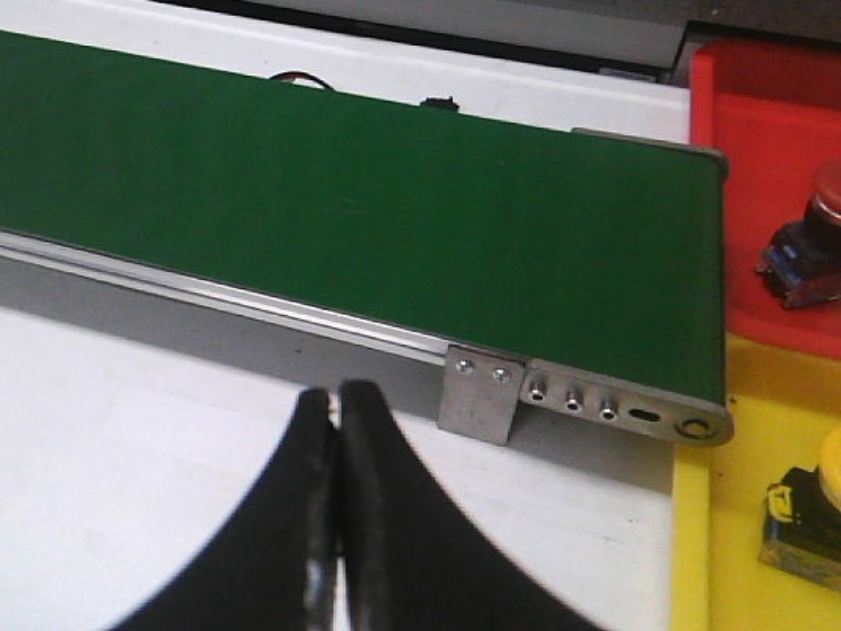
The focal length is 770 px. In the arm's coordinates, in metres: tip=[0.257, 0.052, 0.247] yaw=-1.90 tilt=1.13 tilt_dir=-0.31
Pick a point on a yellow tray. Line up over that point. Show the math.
Yellow tray: at (783, 391)
Where the gripper would land: below the picture
Gap right in the picture ≈ 0.198 m
Gap up in the picture ≈ 0.150 m
Picture right, in the arm's axes = (cos(yaw), sin(yaw)) = (cos(-1.90), sin(-1.90)) = (-0.323, -0.946)
Picture up, in the arm's axes = (-sin(yaw), cos(yaw)) = (0.946, -0.323)
Move = gap right * picture right + gap up * picture up = 0.198 * (-0.323, -0.946) + 0.150 * (0.946, -0.323) = (0.078, -0.236) m
New position = tip + move = (0.257, 0.052) + (0.078, -0.236) = (0.335, -0.184) m
Distance to move = sqrt(0.078^2 + (-0.236)^2) = 0.249 m
Lined up before the move (within 0.02 m)? 0.249 >= 0.02, so no
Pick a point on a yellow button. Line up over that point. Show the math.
Yellow button: at (832, 442)
Where the gripper would land: below the picture
Gap right in the picture ≈ 0.171 m
Gap up in the picture ≈ 0.088 m
Picture right, in the arm's axes = (cos(yaw), sin(yaw)) = (cos(-1.90), sin(-1.90)) = (-0.323, -0.946)
Picture up, in the arm's axes = (-sin(yaw), cos(yaw)) = (0.946, -0.323)
Move = gap right * picture right + gap up * picture up = 0.171 * (-0.323, -0.946) + 0.088 * (0.946, -0.323) = (0.028, -0.190) m
New position = tip + move = (0.257, 0.052) + (0.028, -0.190) = (0.285, -0.138) m
Distance to move = sqrt(0.028^2 + (-0.190)^2) = 0.192 m
Lined up before the move (within 0.02 m)? 0.192 >= 0.02, so no
